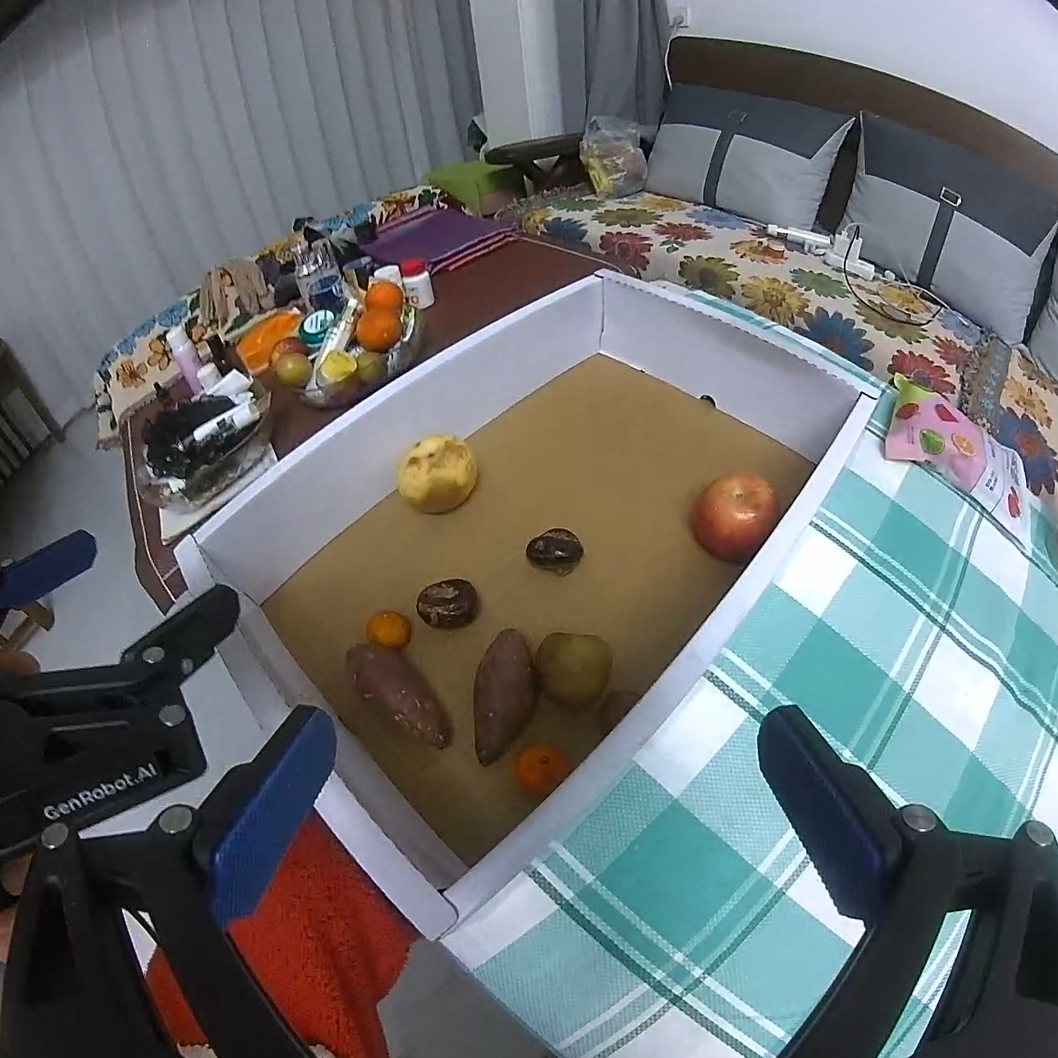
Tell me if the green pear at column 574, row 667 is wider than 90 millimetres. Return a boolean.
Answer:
False
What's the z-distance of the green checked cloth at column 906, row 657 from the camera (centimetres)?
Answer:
31.6 centimetres.
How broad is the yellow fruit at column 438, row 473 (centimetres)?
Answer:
6.6 centimetres.
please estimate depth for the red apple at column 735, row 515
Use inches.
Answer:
13.3 inches.
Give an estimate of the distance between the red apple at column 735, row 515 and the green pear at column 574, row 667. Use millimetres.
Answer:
157 millimetres.
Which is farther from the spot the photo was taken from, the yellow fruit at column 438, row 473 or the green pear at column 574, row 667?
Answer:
The yellow fruit.
